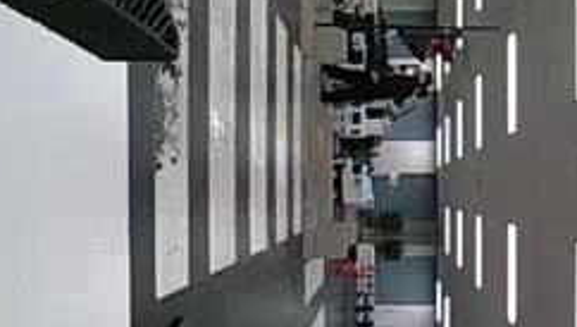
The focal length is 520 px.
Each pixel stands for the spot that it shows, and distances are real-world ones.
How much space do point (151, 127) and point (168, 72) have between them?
35.0 centimetres

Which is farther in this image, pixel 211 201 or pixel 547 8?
pixel 547 8

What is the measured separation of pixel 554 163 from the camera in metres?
4.586

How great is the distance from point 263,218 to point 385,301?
948.9cm

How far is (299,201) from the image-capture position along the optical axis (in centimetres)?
643.4

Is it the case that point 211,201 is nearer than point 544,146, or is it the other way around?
point 211,201

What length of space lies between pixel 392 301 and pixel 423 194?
292.3 cm

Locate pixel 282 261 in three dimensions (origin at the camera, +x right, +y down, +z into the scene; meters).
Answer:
(-0.046, 1.008, 5.347)

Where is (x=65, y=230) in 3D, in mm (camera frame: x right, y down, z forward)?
(-240, 75, 607)

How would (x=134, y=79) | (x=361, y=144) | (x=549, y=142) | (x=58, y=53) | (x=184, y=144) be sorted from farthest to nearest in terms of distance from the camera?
(x=361, y=144), (x=549, y=142), (x=184, y=144), (x=134, y=79), (x=58, y=53)

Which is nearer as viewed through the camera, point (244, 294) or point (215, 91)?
point (215, 91)

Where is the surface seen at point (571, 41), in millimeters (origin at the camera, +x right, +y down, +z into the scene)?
(2450, -1070, 4236)

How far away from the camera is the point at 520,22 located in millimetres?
5871

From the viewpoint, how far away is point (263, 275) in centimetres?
459.7

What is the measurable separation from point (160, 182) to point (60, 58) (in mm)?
2076

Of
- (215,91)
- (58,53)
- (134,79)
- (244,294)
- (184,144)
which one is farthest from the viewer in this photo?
(244,294)

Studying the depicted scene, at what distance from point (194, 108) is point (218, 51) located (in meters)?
0.593

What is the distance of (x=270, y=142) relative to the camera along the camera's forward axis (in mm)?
4924

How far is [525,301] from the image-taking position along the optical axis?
5387 mm

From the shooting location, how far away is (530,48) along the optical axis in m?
5.476

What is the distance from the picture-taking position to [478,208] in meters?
8.516

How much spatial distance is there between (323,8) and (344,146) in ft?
12.338

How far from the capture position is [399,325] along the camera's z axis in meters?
12.965
